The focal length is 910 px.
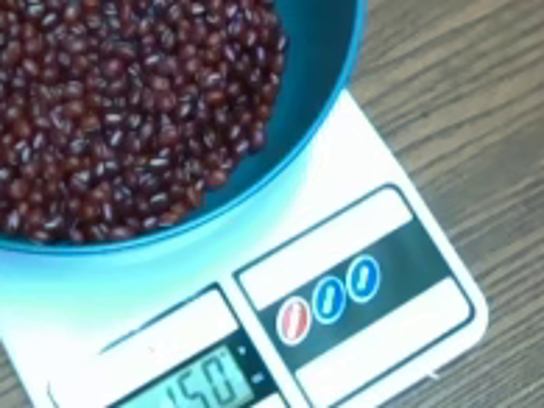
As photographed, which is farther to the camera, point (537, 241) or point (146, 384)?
point (537, 241)

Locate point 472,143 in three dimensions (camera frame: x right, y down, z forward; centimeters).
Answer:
(7.6, -2.4, 36.4)

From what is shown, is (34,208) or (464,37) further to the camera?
(464,37)

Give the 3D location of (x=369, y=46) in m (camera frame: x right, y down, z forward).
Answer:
(0.038, -0.064, 0.372)

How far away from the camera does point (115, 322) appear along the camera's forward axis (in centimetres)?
30.8

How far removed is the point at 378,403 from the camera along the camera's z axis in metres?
0.319

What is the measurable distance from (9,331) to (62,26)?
106 mm

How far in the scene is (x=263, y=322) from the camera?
31.6cm

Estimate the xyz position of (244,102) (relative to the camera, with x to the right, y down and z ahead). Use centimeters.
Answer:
(-1.0, -3.4, 30.3)

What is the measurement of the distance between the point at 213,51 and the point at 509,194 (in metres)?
0.131

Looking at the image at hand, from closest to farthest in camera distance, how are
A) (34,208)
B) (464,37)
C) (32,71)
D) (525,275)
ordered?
(34,208), (32,71), (525,275), (464,37)

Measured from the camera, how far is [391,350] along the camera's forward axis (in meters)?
0.322

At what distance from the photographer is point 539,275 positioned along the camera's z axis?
13.86 inches

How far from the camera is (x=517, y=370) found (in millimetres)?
341

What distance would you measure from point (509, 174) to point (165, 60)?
0.470 feet

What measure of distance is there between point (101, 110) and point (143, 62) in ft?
0.073

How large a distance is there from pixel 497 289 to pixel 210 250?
109mm

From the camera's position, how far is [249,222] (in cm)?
32.2

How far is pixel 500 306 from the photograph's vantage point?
0.347m

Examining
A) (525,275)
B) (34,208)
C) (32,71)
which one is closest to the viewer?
(34,208)

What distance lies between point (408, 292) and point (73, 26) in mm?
148

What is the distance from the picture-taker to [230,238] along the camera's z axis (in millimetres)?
320

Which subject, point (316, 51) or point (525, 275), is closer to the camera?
point (316, 51)
